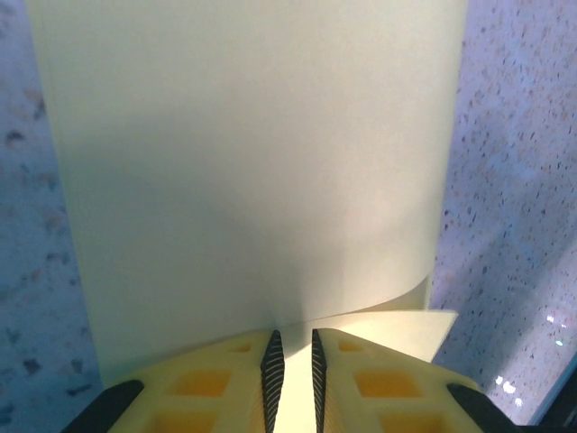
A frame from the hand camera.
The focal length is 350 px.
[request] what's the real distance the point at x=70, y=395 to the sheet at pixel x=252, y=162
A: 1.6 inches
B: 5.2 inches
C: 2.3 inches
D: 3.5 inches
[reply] C
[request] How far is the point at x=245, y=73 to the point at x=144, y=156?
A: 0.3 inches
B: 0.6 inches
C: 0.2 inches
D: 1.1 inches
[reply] D
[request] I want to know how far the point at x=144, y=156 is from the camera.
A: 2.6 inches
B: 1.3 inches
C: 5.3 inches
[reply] A
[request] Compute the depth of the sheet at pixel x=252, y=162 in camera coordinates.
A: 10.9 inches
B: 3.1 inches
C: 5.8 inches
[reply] B
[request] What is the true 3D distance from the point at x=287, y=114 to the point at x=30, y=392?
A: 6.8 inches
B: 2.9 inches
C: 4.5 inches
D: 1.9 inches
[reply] B
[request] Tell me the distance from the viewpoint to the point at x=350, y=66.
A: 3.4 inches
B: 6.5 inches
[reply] A
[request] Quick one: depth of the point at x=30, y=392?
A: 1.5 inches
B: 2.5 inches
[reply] B
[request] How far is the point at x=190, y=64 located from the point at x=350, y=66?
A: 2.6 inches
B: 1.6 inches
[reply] B
